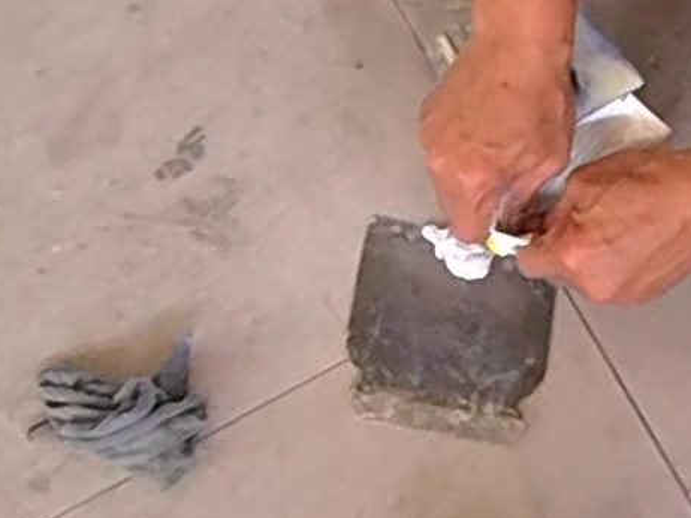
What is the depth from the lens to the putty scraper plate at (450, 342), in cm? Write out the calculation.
Opposite edges: (348, 313), (549, 352)
Actual span across the line of sight ≈ 11.8 cm
Span in pixels = √((549 - 348)² + (352 - 313)²) = 205 px
Focal length ≈ 960 px
Depth = focal length · actual span / span in pixels = 960 · 11.8 / 205 = 55.3 cm
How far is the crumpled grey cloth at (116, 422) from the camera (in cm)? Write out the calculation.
Opposite edges: (29, 426), (208, 426)
Actual span across the line of sight ≈ 10.0 cm
Span in pixels = 208 - 29 = 179 px
Depth = focal length · actual span / span in pixels = 960 · 10.0 / 179 = 53.6 cm
